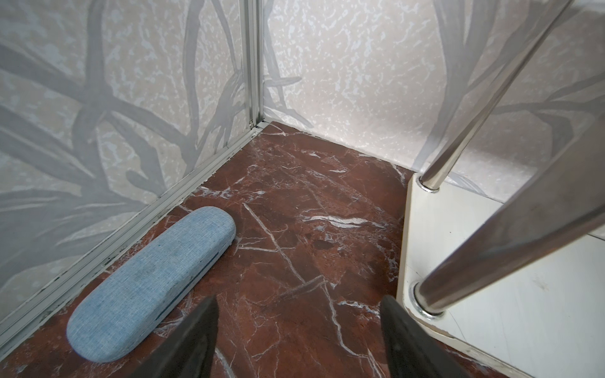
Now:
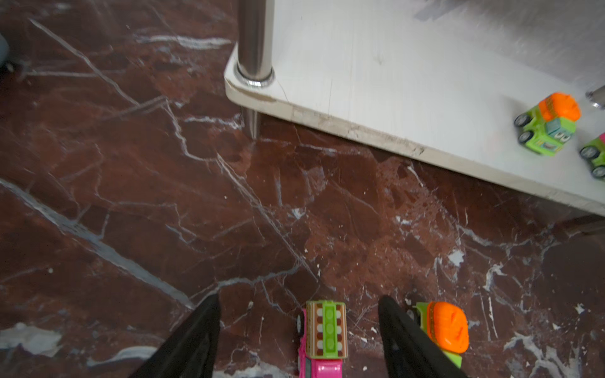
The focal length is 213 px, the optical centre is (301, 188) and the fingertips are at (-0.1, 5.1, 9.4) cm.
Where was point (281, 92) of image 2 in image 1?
[458, 331]
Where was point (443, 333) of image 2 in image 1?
out of view
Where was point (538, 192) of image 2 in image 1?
out of view
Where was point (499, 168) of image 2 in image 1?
out of view
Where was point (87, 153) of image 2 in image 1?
[270, 331]
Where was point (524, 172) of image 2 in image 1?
out of view
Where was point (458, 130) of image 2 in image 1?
out of view
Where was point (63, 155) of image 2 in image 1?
[254, 330]
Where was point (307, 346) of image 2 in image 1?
out of view
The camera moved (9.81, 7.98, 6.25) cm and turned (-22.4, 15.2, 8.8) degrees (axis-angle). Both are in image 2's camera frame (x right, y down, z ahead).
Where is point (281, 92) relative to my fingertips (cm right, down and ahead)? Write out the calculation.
In image 1: (458, 331)
Lens distortion: small, but non-square pixels can throw off triangulation
Estimated depth ~ 16.4 cm
Right of the camera ~ -1.5 cm
Down from the camera ~ -6.9 cm
From the fingertips = (right, down, depth) - fingertips = (-1.5, -6.9, 16.4) - (-0.1, 5.1, 9.4) = (-1.4, -12.0, 7.0) cm
Between the fingers? no
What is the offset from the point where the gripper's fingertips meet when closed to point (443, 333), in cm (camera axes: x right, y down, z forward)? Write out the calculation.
In image 1: out of view, so can't triangulate
Estimated depth ~ 15.3 cm
Right of the camera ~ 10.3 cm
Down from the camera ~ 9.8 cm
From the fingertips = (right, down, depth) - fingertips = (10.3, 9.8, 15.3) - (-0.1, 5.1, 9.4) = (10.4, 4.7, 5.9) cm
Between the fingers? no
